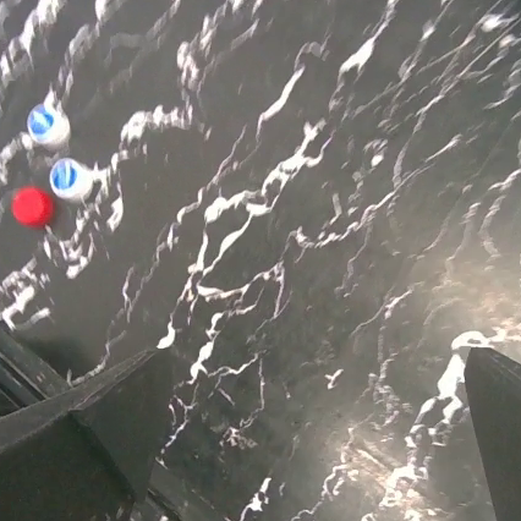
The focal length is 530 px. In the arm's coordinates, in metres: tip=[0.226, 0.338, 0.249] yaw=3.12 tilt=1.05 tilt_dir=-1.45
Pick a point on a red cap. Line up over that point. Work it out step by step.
Red cap: at (33, 203)
Going straight down, the gripper lands at: (397, 368)
Gap right in the picture ≈ -0.297 m
Gap up in the picture ≈ 0.139 m
Picture right, in the arm's axes = (cos(yaw), sin(yaw)) = (cos(3.12), sin(3.12)) = (-1.000, 0.022)
Picture up, in the arm's axes = (-sin(yaw), cos(yaw)) = (-0.022, -1.000)
Move = gap right × picture right + gap up × picture up = -0.297 × (-1.000, 0.022) + 0.139 × (-0.022, -1.000) = (0.294, -0.146) m
Goal = tip + move = (0.226, 0.338) + (0.294, -0.146) = (0.520, 0.192) m
Length of the move = √(0.294² + (-0.146)²) = 0.328 m
Lined up before the move (within 0.02 m)? 0.328 ≥ 0.02, so no
